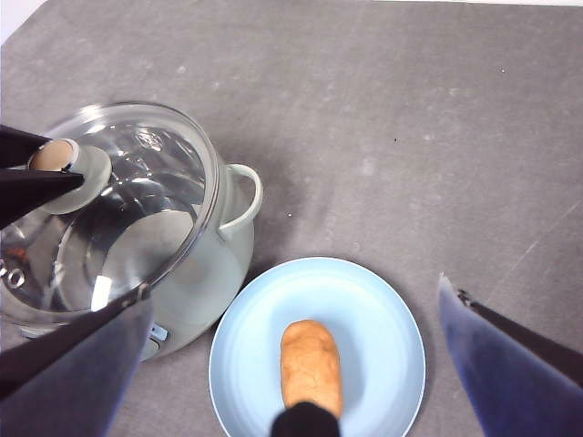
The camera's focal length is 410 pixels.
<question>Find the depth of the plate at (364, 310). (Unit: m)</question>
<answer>0.415 m</answer>
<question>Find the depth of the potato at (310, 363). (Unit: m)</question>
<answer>0.344 m</answer>
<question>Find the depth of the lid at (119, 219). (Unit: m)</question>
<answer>0.492 m</answer>
